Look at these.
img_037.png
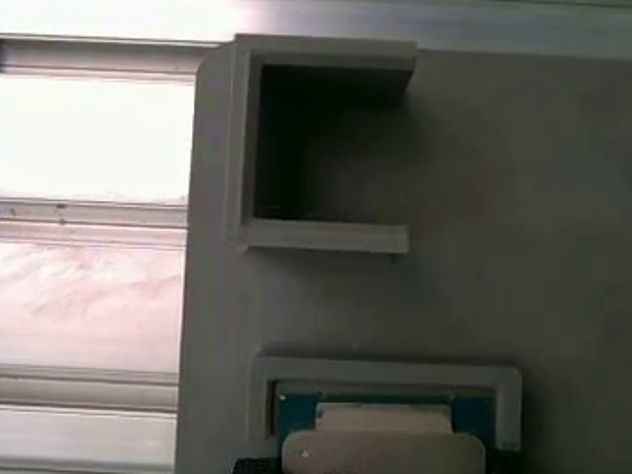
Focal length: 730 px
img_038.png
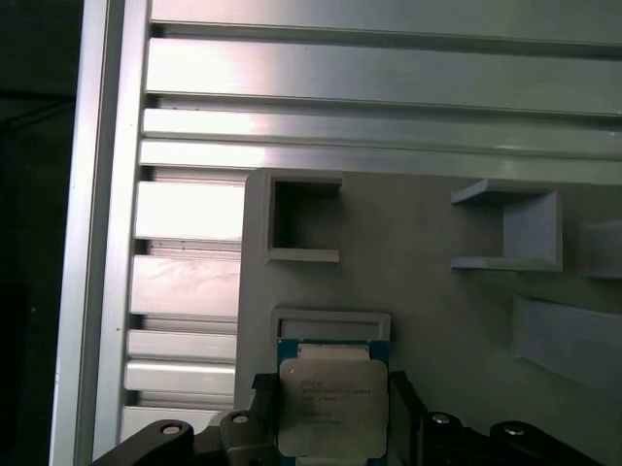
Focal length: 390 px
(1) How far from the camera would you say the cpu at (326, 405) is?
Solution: ~149 millimetres
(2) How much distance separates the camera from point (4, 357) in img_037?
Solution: ~177 millimetres
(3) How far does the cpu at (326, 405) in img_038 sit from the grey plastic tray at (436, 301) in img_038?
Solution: ~83 millimetres
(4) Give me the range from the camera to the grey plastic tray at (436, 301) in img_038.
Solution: ~198 millimetres
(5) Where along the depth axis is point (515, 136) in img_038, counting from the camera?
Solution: ~210 millimetres
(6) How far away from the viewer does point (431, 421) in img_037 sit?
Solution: ~153 millimetres
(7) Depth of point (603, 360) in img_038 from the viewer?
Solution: ~140 millimetres
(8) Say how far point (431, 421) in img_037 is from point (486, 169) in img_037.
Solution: ~58 millimetres
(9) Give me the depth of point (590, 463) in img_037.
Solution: ~166 millimetres
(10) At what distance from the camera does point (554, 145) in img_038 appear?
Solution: ~210 millimetres
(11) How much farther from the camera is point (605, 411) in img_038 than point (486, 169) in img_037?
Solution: 29 millimetres
